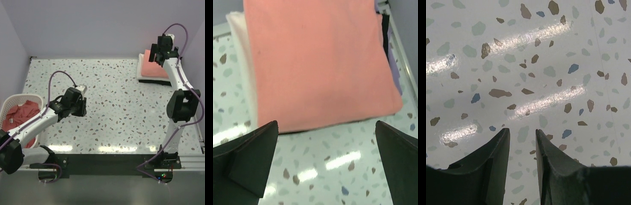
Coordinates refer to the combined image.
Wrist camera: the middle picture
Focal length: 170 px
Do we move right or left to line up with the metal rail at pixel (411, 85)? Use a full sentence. The metal rail at pixel (411, 85) is positioned to the gripper's right.
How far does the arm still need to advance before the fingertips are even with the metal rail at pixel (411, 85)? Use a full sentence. To be level with the metal rail at pixel (411, 85), the gripper must still advance 20 cm.
